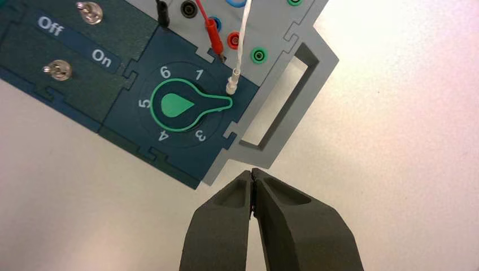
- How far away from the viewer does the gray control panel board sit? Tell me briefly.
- Its depth is about 0.185 m.
